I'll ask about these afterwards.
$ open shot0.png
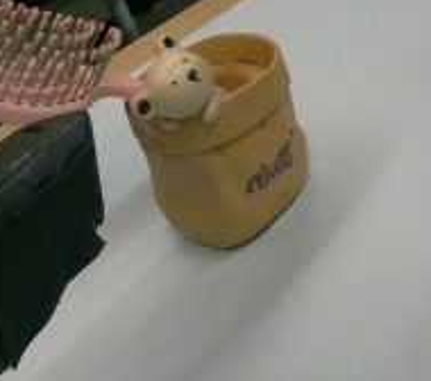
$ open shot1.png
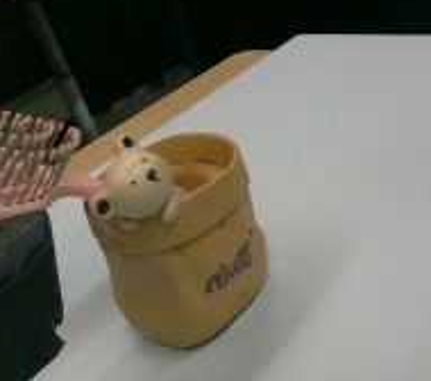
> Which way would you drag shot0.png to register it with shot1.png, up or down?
Down.
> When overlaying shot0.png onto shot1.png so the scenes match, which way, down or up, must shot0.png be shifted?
Down.
